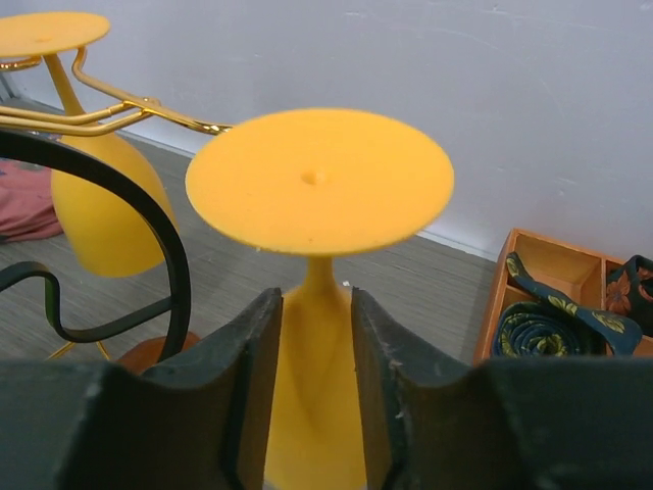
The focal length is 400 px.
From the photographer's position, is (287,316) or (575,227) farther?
(575,227)

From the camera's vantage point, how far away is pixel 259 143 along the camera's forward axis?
125 mm

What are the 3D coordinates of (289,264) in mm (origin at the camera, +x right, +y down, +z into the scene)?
(-35, 17, 445)

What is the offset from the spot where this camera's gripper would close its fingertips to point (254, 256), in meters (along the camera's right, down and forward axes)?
(-0.073, -0.010, 0.303)

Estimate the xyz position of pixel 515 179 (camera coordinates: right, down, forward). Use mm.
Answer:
(198, -71, 405)

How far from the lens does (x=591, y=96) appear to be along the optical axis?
32.9 cm

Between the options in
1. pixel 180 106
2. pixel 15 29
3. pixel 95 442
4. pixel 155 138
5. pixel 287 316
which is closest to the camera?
pixel 95 442

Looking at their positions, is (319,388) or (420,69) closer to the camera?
(319,388)

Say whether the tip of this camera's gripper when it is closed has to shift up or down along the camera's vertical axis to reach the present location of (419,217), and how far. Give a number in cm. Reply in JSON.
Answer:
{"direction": "up", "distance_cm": 2.6}

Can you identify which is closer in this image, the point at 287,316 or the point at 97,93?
the point at 287,316

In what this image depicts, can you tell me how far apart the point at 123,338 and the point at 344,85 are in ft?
1.113

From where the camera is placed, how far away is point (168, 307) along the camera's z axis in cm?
25.7

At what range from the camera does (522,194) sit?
16.20 inches

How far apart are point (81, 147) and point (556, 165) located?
39.9 centimetres

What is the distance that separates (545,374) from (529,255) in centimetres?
43.4

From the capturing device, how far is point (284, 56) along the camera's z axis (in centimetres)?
44.0

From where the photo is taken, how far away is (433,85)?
0.384 meters

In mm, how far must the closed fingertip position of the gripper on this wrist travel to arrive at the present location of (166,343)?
180

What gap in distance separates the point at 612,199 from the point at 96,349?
503 millimetres

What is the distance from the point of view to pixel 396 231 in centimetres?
10.0

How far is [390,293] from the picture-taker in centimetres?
41.8

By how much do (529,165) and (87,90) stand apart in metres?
0.657

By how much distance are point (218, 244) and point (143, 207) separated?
0.860ft

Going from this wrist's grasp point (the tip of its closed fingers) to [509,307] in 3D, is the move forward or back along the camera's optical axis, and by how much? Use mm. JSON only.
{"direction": "forward", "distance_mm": 193}

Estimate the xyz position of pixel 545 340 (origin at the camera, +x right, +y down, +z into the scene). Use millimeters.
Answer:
(190, 77, 336)

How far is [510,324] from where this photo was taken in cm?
34.4

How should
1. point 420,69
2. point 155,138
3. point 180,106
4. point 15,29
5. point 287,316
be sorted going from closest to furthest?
1. point 287,316
2. point 15,29
3. point 420,69
4. point 180,106
5. point 155,138
